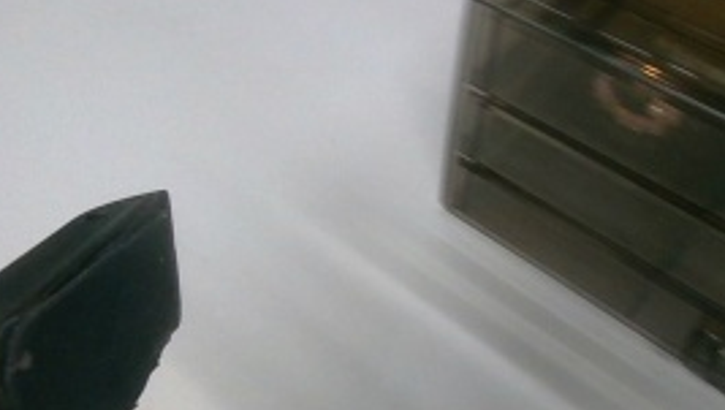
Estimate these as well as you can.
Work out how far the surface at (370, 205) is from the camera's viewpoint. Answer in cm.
24.6
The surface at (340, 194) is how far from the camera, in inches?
9.8
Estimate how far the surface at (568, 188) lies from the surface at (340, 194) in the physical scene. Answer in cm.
9.8
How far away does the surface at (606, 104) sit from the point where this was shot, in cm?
15.5
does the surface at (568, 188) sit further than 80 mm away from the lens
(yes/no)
Yes.
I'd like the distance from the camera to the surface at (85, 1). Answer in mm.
328
